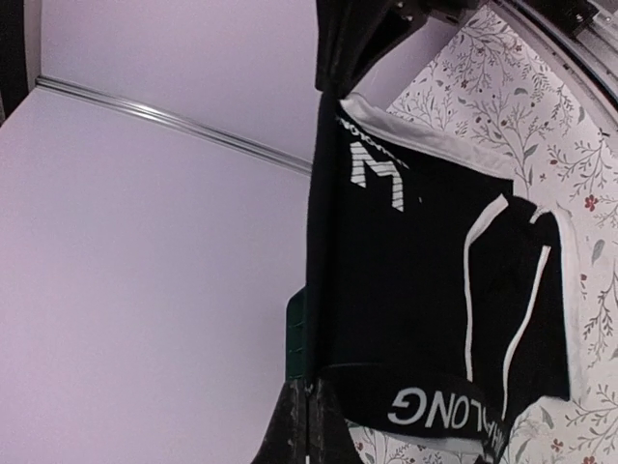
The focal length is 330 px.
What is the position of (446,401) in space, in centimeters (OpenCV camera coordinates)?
(6.0, 7.4, 11.9)

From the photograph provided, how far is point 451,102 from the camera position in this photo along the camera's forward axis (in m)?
0.55

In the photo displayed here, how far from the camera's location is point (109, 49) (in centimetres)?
65.8

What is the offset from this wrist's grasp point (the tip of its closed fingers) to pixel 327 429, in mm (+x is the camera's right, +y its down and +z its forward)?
(5, -6, -28)

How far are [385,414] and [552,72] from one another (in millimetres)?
502

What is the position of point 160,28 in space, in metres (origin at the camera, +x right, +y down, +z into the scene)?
(-0.342, -0.467, 0.626)

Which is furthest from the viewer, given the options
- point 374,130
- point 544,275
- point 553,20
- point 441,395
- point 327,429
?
point 553,20

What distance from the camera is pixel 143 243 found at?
0.68m

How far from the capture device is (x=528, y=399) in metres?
0.27

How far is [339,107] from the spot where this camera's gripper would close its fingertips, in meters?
0.14

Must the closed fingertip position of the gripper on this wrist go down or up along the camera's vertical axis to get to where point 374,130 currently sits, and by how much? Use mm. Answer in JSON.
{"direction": "up", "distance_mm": 105}

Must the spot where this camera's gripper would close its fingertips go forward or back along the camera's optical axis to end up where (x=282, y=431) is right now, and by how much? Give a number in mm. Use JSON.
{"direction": "back", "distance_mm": 29}

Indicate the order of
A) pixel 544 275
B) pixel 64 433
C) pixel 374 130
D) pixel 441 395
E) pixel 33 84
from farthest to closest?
pixel 33 84
pixel 64 433
pixel 544 275
pixel 374 130
pixel 441 395

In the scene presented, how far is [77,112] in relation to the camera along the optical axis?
73.6 cm

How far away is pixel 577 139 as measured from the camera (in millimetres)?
305

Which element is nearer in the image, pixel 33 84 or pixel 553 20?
pixel 553 20

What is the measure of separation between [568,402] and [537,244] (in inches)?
7.08

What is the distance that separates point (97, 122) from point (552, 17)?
3.443 feet

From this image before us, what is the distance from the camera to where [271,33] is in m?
0.65

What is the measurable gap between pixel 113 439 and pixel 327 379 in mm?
617

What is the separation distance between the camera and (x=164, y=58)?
0.70 m

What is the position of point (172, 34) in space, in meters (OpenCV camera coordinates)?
(-0.317, -0.456, 0.644)

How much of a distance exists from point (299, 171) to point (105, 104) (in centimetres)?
62.9

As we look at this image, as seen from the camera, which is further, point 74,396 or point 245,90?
point 245,90

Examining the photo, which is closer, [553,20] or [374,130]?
[374,130]

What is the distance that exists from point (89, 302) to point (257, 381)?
1.282ft

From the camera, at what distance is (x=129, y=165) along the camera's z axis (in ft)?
2.46
